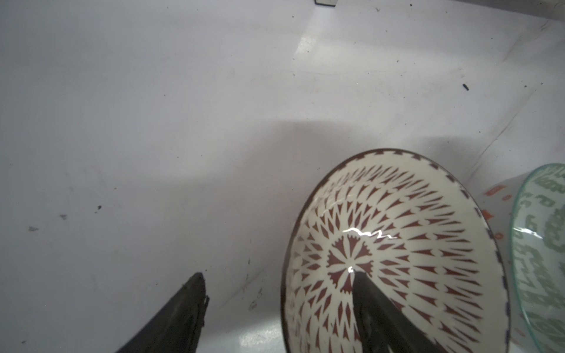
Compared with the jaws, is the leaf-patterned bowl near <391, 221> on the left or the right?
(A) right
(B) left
(A) right

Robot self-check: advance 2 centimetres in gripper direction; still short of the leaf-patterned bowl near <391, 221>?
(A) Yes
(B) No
(A) Yes

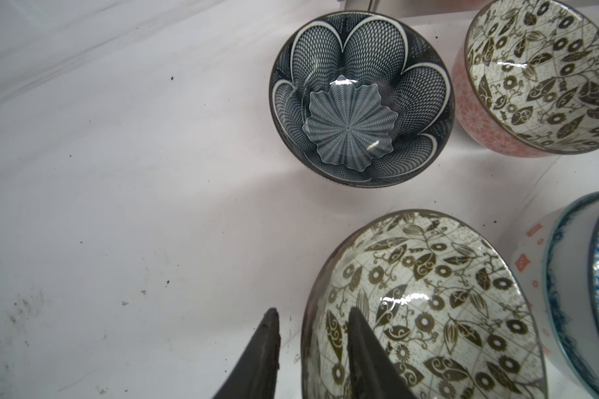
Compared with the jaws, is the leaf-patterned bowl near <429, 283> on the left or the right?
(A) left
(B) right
(B) right

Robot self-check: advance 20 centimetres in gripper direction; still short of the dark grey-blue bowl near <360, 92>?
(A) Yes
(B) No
(B) No

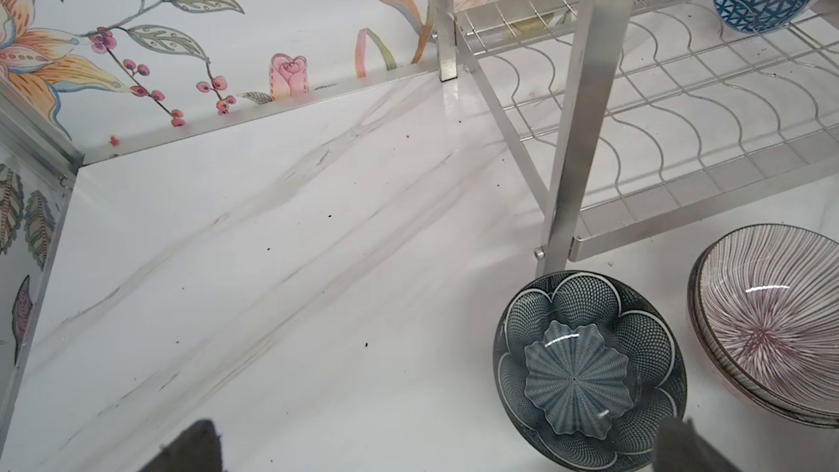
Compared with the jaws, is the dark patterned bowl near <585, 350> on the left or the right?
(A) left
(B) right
(B) right

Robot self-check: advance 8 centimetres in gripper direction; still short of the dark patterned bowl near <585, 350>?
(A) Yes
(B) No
(A) Yes

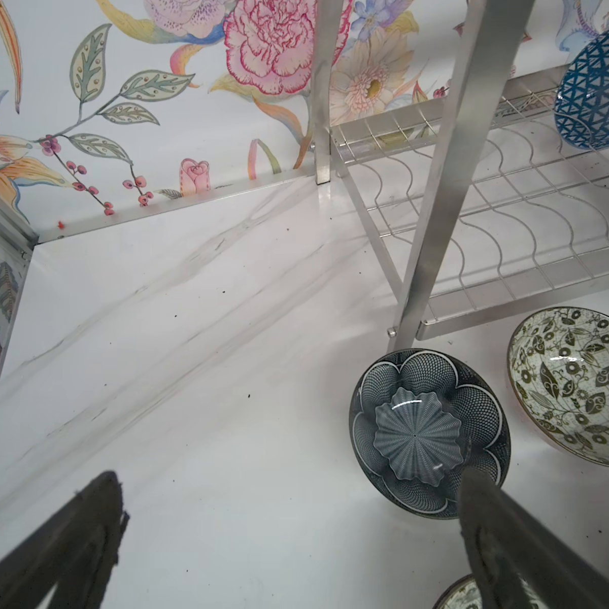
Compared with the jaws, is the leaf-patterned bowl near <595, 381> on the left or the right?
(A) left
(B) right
(B) right

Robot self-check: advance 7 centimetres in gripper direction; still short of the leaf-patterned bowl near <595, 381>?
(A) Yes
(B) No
(A) Yes

